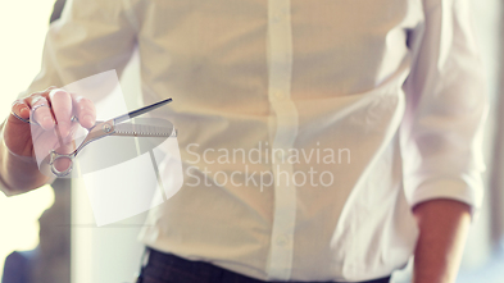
| the hairdressing scissors @ (114, 131) tip-to-tip length | 15.0 cm |
| length of the scissors blade @ (144, 131) | 6.9 cm |
